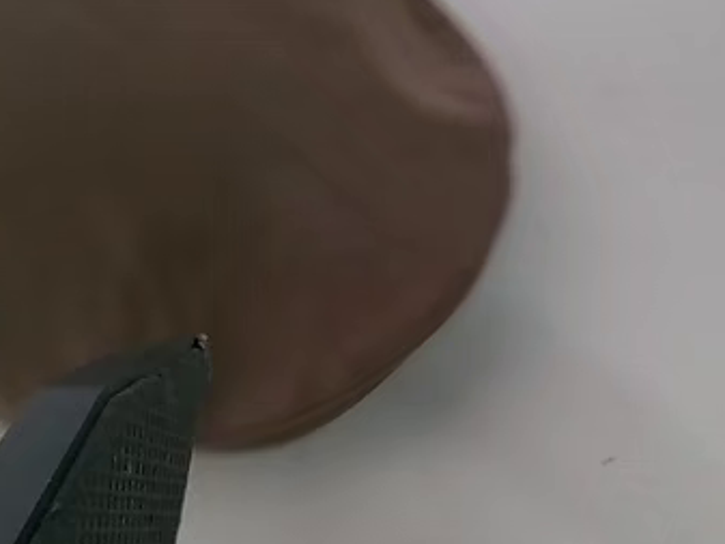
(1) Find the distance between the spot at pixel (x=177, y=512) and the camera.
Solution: 93 millimeters
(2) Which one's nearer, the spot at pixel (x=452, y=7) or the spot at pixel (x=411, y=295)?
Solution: the spot at pixel (x=411, y=295)
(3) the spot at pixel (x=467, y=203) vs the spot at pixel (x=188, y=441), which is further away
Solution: the spot at pixel (x=467, y=203)
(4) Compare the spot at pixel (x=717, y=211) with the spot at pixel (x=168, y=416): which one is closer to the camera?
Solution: the spot at pixel (x=168, y=416)
